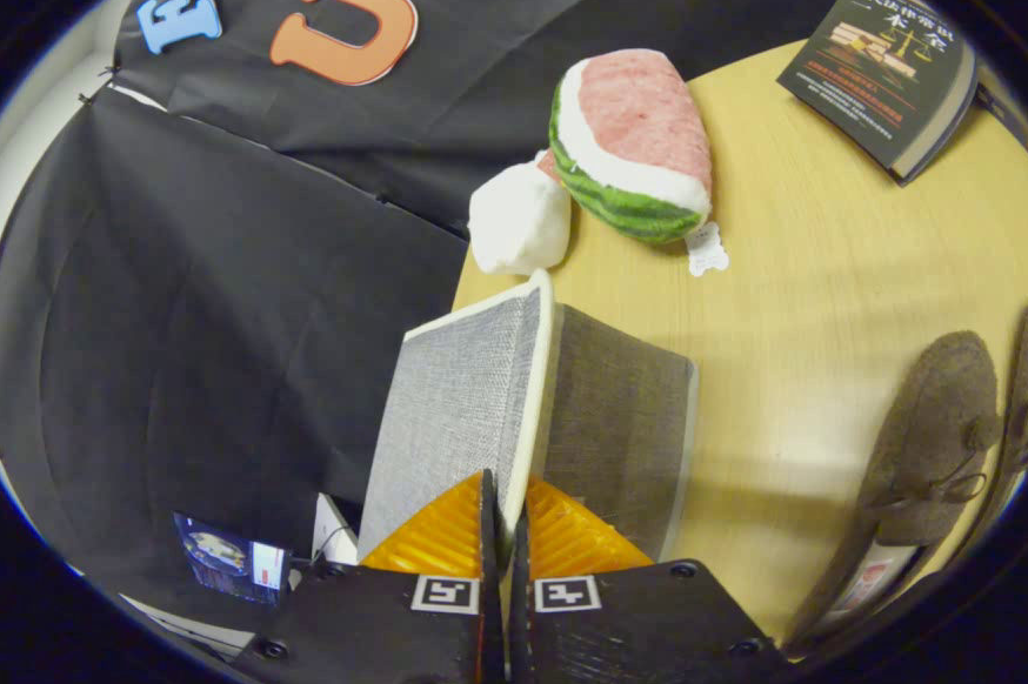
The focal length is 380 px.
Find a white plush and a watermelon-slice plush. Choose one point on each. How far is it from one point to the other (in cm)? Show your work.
White plush: at (519, 205), depth ≈ 41.2 cm
Watermelon-slice plush: at (628, 140), depth ≈ 27.5 cm
Offset in the image plane ≈ 9.3 cm
Depth offset = 41.2 - 27.5 = 13.7 cm
Straight-line distance = √(offset in the image plane² + depth offset²) = √(9.3² + 13.7²) = 16.6 cm
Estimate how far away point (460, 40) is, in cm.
48.2
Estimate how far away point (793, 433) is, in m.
0.194
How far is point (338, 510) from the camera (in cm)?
86.4
